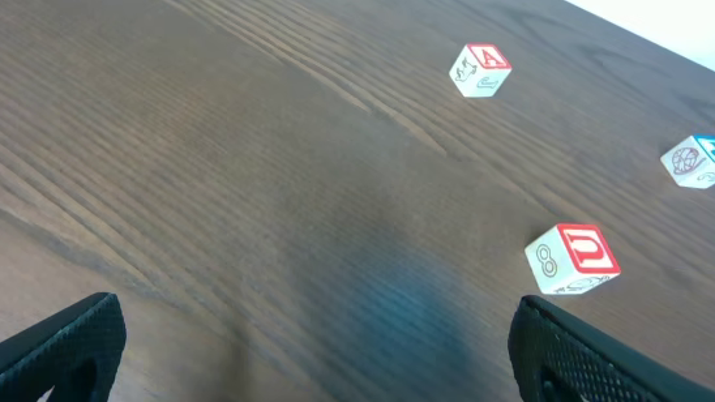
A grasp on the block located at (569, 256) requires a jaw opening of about 4.3 centimeters.
